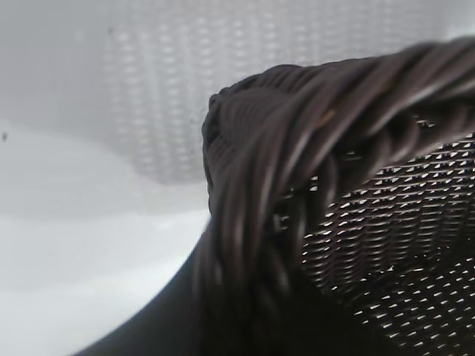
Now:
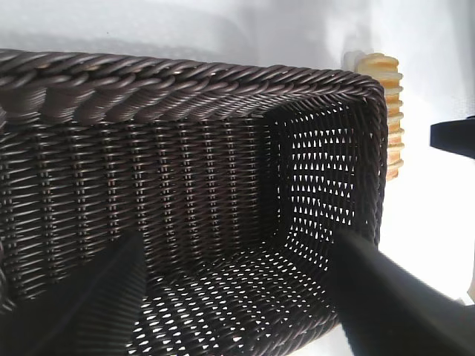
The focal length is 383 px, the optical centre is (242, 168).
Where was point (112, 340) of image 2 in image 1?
on the gripper
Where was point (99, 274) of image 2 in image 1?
on the gripper
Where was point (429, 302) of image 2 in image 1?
on the gripper
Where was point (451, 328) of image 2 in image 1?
on the gripper
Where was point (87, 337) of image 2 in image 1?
on the gripper
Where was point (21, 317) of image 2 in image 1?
on the gripper
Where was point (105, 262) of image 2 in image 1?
on the gripper
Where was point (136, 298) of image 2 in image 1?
on the gripper
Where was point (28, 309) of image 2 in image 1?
on the gripper
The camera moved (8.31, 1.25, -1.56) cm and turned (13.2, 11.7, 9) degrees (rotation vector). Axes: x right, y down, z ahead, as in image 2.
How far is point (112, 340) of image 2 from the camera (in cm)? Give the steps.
In image 1: it moves with the camera, so can't triangulate
Depth by eye ≈ 9.1 cm
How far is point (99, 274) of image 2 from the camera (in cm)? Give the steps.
In image 1: it moves with the camera, so can't triangulate
Depth by eye ≈ 8.8 cm
